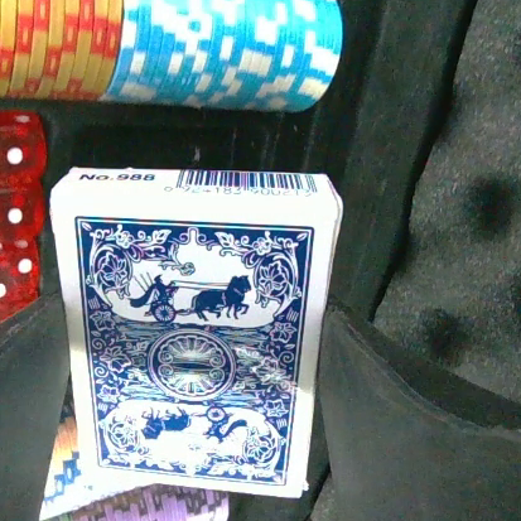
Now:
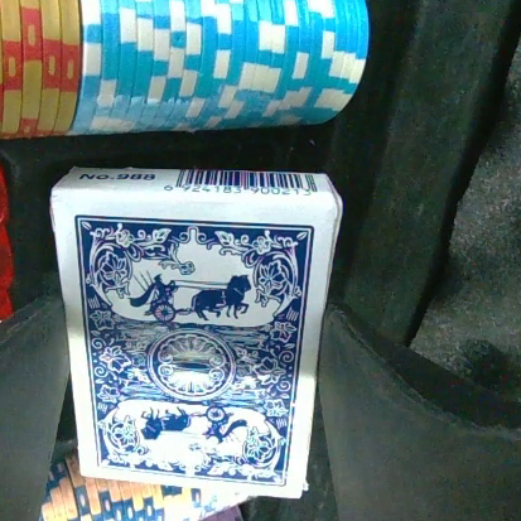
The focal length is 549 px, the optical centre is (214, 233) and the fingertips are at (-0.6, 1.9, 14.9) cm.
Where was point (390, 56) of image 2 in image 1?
[359, 55]
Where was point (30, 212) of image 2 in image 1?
[60, 169]
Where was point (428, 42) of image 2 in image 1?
[389, 46]
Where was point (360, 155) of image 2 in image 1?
[334, 136]
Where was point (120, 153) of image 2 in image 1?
[139, 122]
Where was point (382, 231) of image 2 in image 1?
[351, 204]
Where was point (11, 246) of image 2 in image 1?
[43, 198]
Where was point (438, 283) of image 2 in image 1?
[400, 255]
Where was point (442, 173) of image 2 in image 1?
[401, 155]
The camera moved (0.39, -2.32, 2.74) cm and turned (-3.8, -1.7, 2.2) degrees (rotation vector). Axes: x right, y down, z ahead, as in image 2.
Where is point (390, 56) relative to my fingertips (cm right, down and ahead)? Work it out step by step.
In image 1: (359, 55)
Lens distortion: small
With the camera's turn undone = (359, 55) rotated by (3.8, 1.7, -2.2) degrees = (372, 6)
Parallax in y = 6 − 56 = -50 px
Pixels from centre = 6 − 233 = -227 px
Depth = (focal length × move down − pixels from centre × move ahead) ÷ parallax = (549 × (-2.32) − (-227) × 2.74) ÷ (-50) = (-1273.68 − (-621.98)) ÷ (-50) = -651.7 ÷ (-50) = 13.0 cm
Right of the camera = (x − centre x) × depth ÷ focal length = (390 − 214) × 13.0 ÷ 549 = 4.2 cm
Down from the camera = (y − centre y) × depth ÷ focal length = (56 − 233) × 13.0 ÷ 549 = -4.2 cm
Offset = (right, down, depth) − fingertips = (4.2, -4.2, 13.0) − (-0.6, 1.9, 14.9) = (4.8, -6.1, -1.9) cm
Between the fingers? no
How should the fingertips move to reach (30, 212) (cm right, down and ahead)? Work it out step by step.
In image 1: (60, 169)
Lens distortion: small
With the camera's turn undone = (60, 169) rotated by (3.8, 1.7, -2.2) degrees = (73, 138)
Parallax in y = 138 − 212 = -74 px
Pixels from centre = 138 − 233 = -95 px
Depth = (focal length × move down − pixels from centre × move ahead) ÷ parallax = (549 × (-2.32) − (-95) × 2.74) ÷ (-74) = (-1273.68 − (-260.3)) ÷ (-74) = -1013.38 ÷ (-74) = 13.7 cm
Right of the camera = (x − centre x) × depth ÷ focal length = (30 − 214) × 13.7 ÷ 549 = -4.6 cm
Down from the camera = (y − centre y) × depth ÷ focal length = (212 − 233) × 13.7 ÷ 549 = -0.5 cm
Offset = (right, down, depth) − fingertips = (-4.6, -0.5, 13.7) − (-0.6, 1.9, 14.9) = (-4.0, -2.4, -1.2) cm
Between the fingers? no
